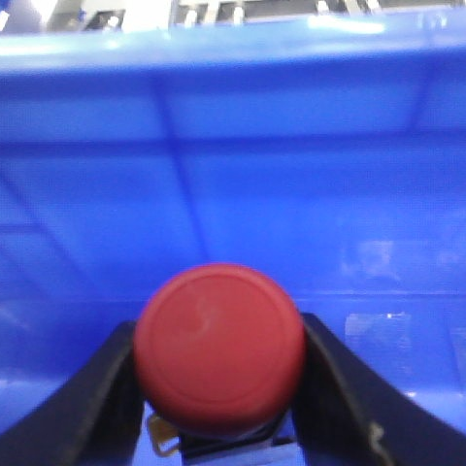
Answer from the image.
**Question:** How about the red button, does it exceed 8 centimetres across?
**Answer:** No.

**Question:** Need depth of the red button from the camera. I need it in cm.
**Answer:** ~9.7 centimetres.

